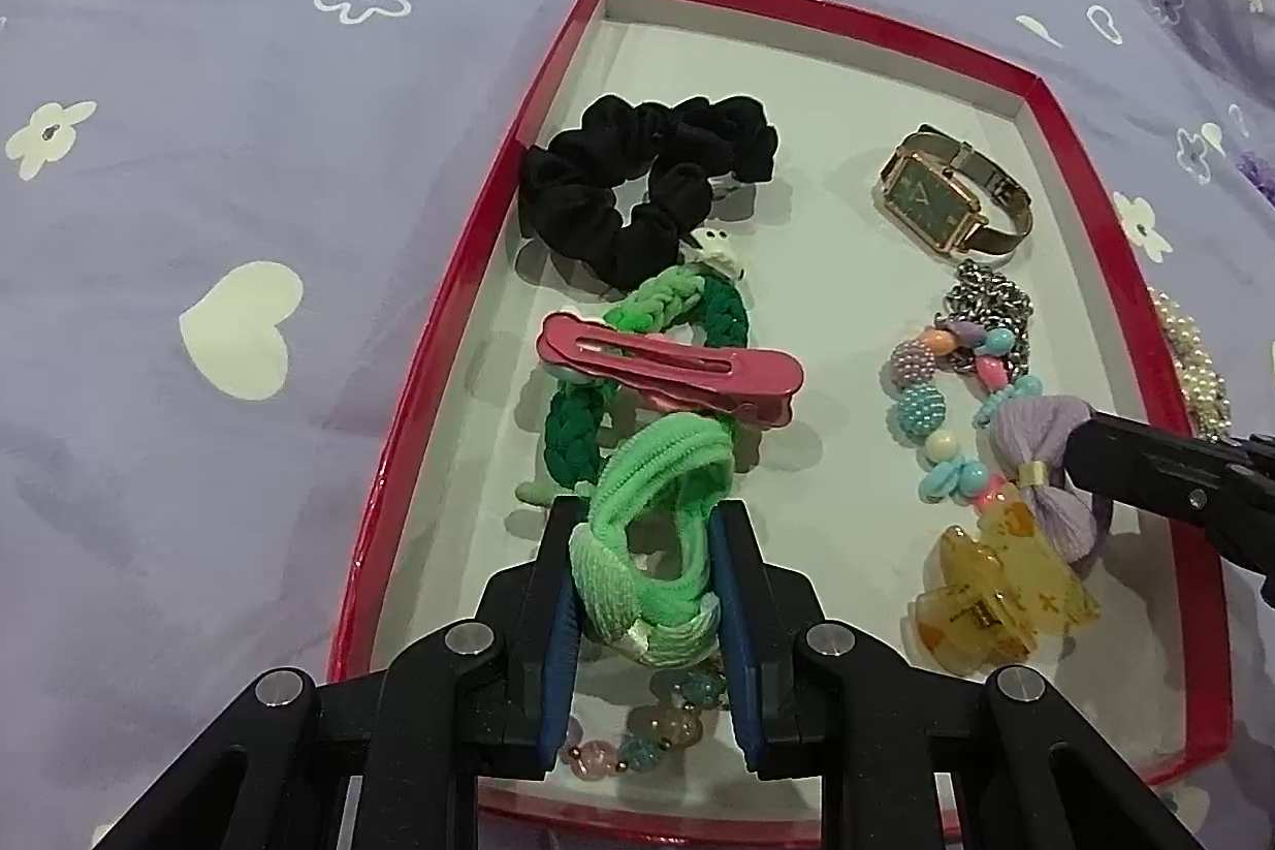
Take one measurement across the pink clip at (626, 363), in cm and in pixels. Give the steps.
Physical span: about 5.6 cm
Endpoints: (536, 347), (792, 393)
Span in the image = sqrt((792 - 536)^2 + (393 - 347)^2) = 260 px
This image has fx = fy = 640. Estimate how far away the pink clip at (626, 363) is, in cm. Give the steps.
Distance = focal length * physical span / span in the image = 640 * 5.6 / 260 = 13.8 cm
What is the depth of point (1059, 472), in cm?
14.2
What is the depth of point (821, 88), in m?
0.244
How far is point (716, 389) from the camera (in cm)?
13.5
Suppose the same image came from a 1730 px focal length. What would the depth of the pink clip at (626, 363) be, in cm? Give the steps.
Distance = focal length * physical span / span in the image = 1730 * 5.6 / 260 = 37.3 cm
